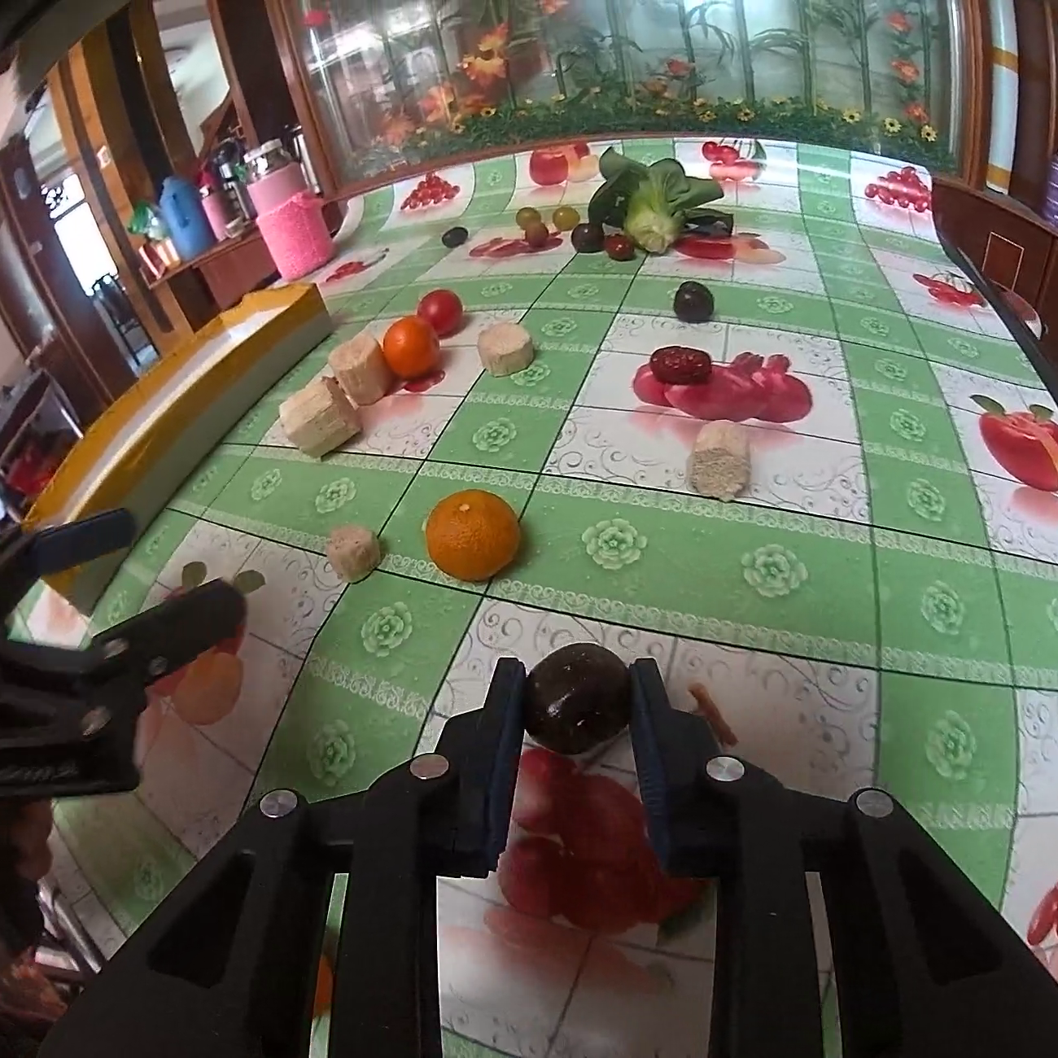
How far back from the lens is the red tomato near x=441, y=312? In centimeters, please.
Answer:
~27.7 cm
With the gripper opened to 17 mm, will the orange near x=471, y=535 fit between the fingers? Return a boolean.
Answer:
False
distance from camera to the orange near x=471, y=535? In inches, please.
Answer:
~6.3 in
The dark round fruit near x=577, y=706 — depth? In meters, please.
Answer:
~0.107 m
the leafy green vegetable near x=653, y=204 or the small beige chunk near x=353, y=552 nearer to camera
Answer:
The small beige chunk
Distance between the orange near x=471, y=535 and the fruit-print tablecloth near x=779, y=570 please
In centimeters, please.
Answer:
~10.4 cm
